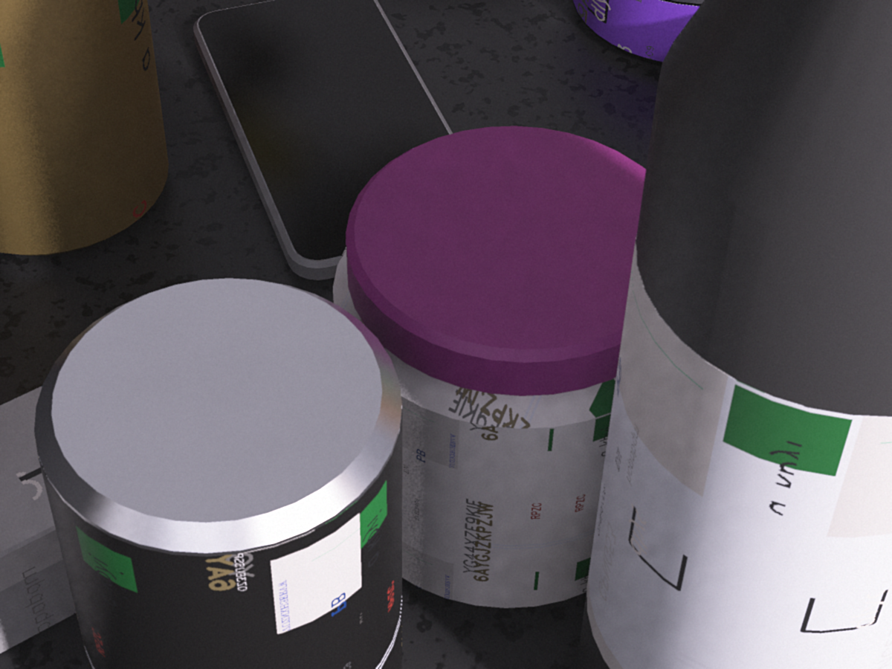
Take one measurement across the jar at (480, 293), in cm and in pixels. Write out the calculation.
Physical size ≈ 12.0 cm
Edges: (437, 594), (504, 126)
Size in the image = √((504 - 437)² + (594 - 126)²) = 473 px
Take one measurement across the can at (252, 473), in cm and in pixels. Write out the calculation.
Physical size ≈ 7.1 cm
Edges: (42, 473), (401, 473)
Size in the image = 401 - 42 = 359 px
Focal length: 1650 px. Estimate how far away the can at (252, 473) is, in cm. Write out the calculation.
Distance from the camera = focal length · physical size / size in the image = 1650 · 7.1 / 359 = 32.6 cm
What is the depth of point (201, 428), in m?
0.324
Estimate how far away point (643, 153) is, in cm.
55.9
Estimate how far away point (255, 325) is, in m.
0.344
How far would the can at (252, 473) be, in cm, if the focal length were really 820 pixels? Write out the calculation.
Distance from the camera = focal length · physical size / size in the image = 820 · 7.1 / 359 = 16.2 cm
